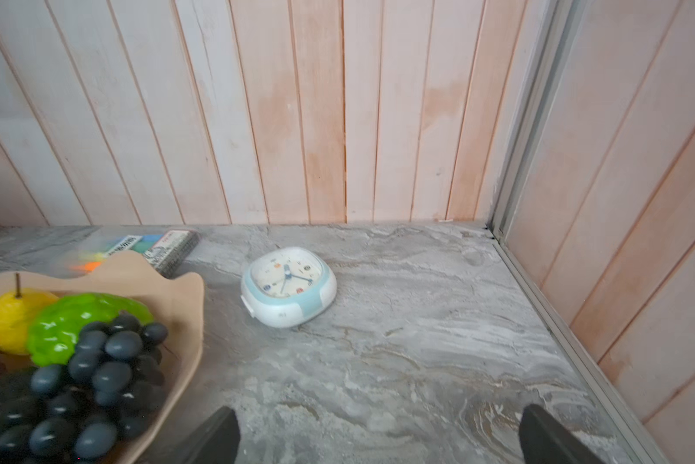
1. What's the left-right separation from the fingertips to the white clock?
0.095 metres left
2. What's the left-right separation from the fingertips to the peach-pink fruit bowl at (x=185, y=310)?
0.174 metres left
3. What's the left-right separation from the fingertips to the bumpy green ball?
0.230 metres left
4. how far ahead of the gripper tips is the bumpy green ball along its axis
approximately 0.116 metres
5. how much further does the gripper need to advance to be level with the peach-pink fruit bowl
approximately 0.160 metres
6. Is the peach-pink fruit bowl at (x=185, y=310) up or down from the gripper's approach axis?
down
